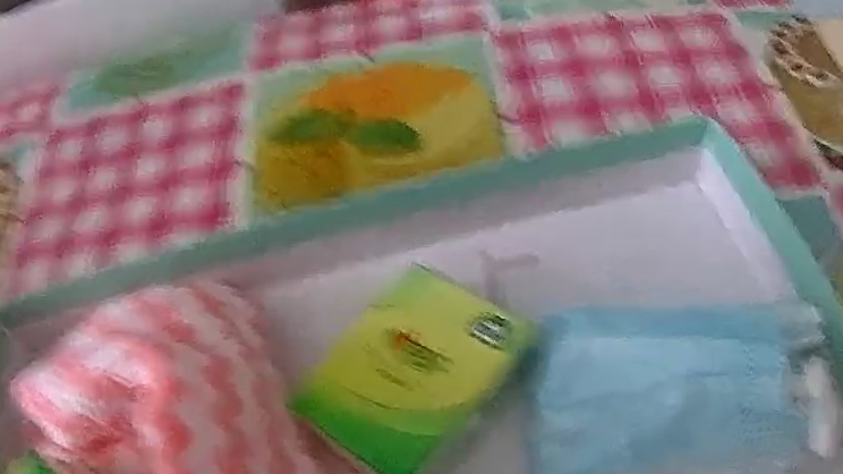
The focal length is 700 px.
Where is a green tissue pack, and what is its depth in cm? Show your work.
Position in the image: (414, 370)
Edge pixels: (342, 450), (479, 296)
Size in the image = sqrt((479 - 342)^2 + (450 - 296)^2) = 206 px
Physical size: about 6.2 cm
Depth = focal length * physical size / size in the image = 700 * 6.2 / 206 = 21.1 cm
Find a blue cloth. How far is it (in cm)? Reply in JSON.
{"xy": [662, 413], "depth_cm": 17.7}
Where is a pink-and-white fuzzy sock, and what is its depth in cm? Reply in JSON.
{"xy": [186, 390], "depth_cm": 17.0}
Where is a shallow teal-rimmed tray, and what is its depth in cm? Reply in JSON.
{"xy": [751, 211], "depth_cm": 22.6}
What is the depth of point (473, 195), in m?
0.246
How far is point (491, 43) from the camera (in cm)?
32.1
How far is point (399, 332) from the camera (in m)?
0.209
